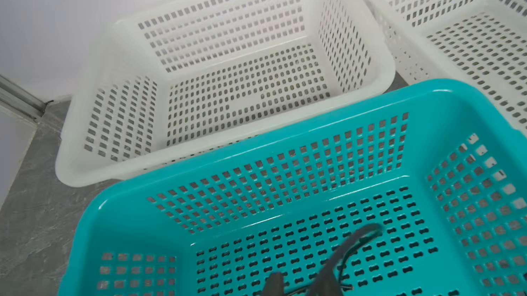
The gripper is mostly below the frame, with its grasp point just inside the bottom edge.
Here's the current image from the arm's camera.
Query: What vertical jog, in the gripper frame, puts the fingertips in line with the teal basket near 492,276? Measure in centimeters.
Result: 8.6 centimeters down
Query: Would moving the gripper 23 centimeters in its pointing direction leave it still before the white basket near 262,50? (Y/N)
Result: Y
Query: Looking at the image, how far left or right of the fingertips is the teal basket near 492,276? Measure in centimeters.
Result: 16.3 centimeters right
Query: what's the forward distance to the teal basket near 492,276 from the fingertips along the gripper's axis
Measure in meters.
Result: 0.067 meters
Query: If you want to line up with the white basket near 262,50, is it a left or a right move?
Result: left
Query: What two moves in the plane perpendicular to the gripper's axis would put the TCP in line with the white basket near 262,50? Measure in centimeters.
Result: 5.3 centimeters left / 4.8 centimeters up
